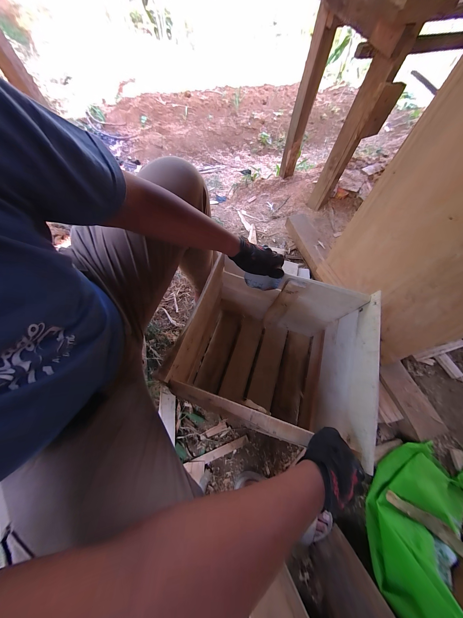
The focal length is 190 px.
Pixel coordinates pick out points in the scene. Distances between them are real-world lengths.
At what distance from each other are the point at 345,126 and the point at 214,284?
1.038 meters

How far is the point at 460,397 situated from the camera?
2.485ft

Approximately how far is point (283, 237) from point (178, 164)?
81.2 cm

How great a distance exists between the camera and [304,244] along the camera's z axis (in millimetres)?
977

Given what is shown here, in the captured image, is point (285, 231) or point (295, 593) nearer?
point (295, 593)

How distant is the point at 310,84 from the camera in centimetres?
101.6

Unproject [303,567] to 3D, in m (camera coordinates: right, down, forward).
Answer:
(0.208, 0.744, 0.559)

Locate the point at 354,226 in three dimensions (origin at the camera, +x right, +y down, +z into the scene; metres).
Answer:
(0.420, -0.280, 0.663)

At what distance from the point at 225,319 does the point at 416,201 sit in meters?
0.676

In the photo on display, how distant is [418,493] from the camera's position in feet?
1.911

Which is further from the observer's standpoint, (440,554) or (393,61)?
(393,61)

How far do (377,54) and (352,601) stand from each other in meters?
1.638

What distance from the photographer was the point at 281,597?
1.441 ft

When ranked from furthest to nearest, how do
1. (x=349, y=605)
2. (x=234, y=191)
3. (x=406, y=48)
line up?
(x=234, y=191) > (x=406, y=48) > (x=349, y=605)

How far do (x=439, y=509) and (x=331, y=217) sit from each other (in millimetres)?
1303

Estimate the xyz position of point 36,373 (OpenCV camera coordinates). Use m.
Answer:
(-0.210, 0.070, 0.210)

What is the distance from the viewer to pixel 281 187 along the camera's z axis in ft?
4.760

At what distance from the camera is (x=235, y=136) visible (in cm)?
216.8

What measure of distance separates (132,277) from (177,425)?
1.677 ft

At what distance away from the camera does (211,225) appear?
0.413m

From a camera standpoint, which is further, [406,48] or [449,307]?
[406,48]

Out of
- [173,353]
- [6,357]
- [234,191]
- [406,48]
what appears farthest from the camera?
[234,191]

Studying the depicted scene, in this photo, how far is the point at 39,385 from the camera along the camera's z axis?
7.76 inches
